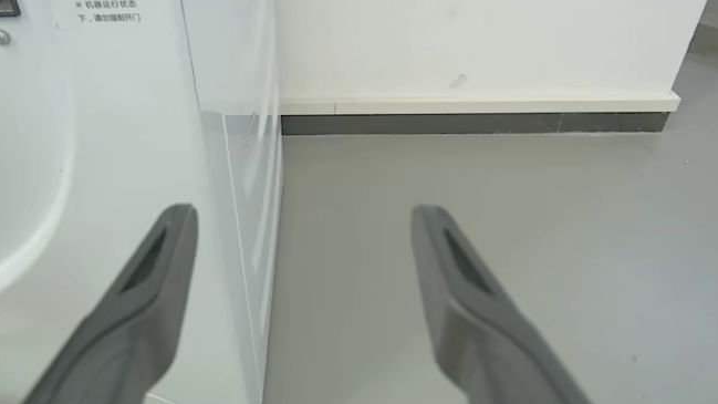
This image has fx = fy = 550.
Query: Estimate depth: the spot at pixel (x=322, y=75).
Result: About 0.943 m
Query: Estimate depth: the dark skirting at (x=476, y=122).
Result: About 1.014 m
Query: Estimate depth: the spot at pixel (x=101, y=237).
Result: About 0.340 m
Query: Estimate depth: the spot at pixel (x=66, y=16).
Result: About 0.243 m
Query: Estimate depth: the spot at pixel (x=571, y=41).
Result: About 0.921 m
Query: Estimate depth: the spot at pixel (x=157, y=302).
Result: About 0.085 m
